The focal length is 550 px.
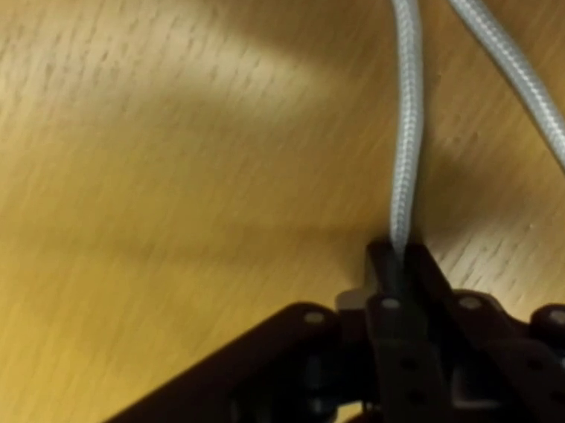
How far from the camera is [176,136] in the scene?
161 mm

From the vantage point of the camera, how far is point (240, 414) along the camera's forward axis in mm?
98

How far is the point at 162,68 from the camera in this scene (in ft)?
0.507

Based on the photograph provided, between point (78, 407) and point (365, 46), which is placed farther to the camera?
point (78, 407)

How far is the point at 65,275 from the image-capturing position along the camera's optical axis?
0.585 feet

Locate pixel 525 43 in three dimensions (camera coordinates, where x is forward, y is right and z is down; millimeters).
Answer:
(147, 66, -46)

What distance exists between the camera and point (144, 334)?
184 mm

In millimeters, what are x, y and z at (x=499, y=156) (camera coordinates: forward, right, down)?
(158, 64, -16)

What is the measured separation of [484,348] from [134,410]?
0.215 feet

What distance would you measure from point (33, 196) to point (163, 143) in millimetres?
45

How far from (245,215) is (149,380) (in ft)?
0.230

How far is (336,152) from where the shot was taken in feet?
0.525

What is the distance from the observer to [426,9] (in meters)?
0.145

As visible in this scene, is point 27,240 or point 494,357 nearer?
point 494,357

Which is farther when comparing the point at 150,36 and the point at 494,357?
the point at 150,36

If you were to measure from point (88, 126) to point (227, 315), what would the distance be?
73 mm

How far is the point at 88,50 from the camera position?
154 mm

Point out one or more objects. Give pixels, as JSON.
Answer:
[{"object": "rope", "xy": [409, 98]}]
